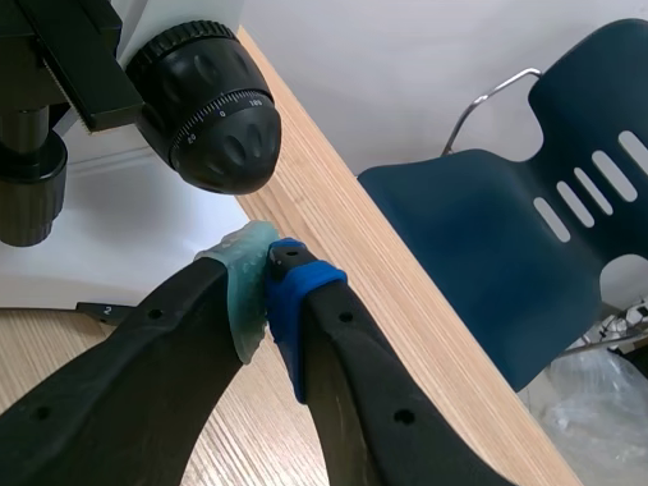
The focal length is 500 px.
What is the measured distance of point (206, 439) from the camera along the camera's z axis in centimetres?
25.8

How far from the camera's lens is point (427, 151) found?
4.103 ft

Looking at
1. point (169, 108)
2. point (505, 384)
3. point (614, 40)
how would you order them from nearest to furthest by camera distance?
point (169, 108)
point (505, 384)
point (614, 40)

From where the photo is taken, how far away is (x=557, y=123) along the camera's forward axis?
37.88 inches

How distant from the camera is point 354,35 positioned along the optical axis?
102.5cm

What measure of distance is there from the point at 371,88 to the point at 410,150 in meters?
0.206

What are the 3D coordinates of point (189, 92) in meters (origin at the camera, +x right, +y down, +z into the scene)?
(-0.049, -0.055, 0.182)

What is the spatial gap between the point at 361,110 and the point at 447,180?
0.309 meters

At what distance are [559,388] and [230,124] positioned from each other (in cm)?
145.7

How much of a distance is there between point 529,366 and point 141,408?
0.858 metres

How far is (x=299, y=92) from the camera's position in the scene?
1.139 meters

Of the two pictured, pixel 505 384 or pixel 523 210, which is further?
pixel 523 210

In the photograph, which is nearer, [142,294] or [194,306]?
[194,306]

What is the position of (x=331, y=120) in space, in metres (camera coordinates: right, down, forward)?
(0.018, -0.294, 1.207)

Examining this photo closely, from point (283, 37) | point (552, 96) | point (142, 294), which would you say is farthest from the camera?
point (283, 37)

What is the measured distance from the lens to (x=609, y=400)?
4.566ft

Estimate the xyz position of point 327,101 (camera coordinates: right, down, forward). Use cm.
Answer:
(0.8, -32.7, 116.0)

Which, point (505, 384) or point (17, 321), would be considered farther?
point (505, 384)

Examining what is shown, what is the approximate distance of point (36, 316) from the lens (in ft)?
0.824

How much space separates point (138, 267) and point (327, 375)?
0.177 meters

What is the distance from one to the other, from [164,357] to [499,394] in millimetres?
336

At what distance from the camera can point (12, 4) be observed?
0.119m

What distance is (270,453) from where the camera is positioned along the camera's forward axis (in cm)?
27.0
